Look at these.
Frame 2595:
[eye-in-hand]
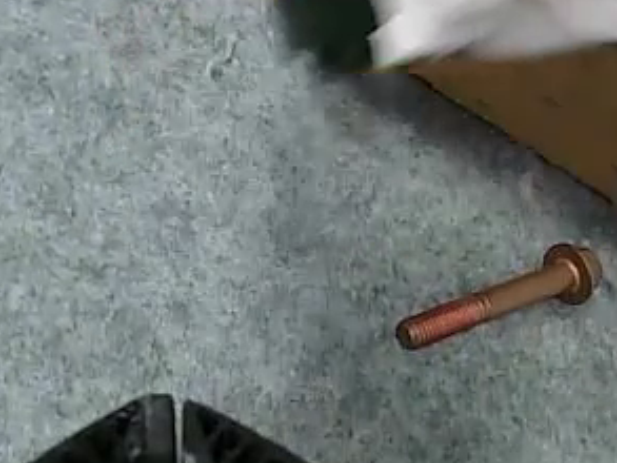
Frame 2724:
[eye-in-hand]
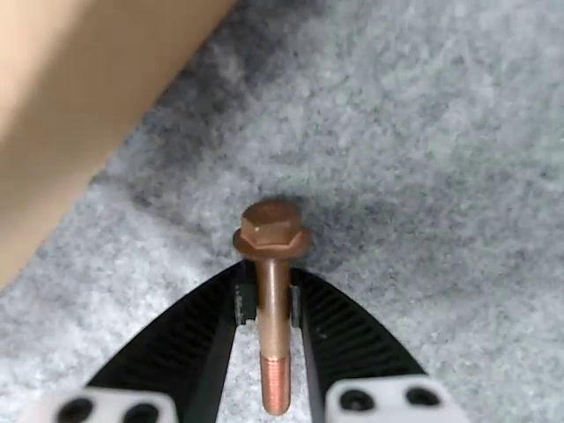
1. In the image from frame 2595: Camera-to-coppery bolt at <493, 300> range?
28.4 centimetres
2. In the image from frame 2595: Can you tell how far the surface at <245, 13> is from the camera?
30.0 centimetres
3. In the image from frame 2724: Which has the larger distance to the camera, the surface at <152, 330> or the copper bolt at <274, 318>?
The copper bolt at <274, 318>
